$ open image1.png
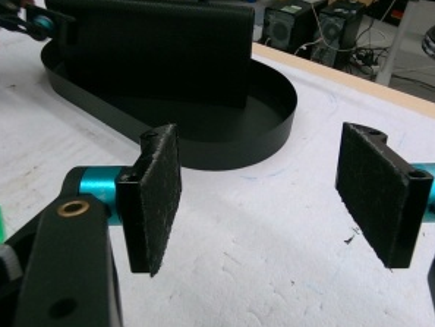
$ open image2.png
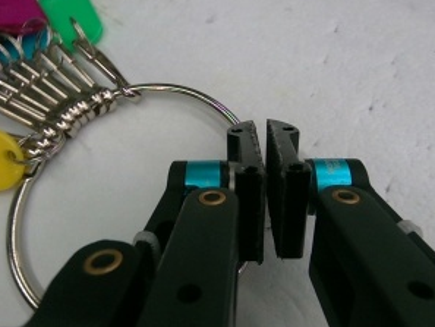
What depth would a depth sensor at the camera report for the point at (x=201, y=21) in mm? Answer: about 144 mm
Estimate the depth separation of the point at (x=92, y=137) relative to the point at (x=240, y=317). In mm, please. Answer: about 29 mm
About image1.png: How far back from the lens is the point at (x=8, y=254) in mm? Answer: about 70 mm
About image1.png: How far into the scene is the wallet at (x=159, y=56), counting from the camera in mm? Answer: about 307 mm
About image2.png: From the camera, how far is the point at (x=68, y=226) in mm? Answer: about 107 mm
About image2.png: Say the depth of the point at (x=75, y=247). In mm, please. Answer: about 105 mm
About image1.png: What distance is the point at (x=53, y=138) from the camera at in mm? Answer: about 289 mm
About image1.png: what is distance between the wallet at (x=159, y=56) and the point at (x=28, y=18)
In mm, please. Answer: about 113 mm
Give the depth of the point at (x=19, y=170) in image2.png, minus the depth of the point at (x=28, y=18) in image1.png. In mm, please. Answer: -171 mm
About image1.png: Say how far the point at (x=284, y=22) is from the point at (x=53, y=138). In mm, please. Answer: about 1419 mm
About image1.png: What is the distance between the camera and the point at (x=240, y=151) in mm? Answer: about 251 mm
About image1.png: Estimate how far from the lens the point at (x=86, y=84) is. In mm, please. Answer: about 341 mm
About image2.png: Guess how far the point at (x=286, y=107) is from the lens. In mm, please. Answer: about 122 mm
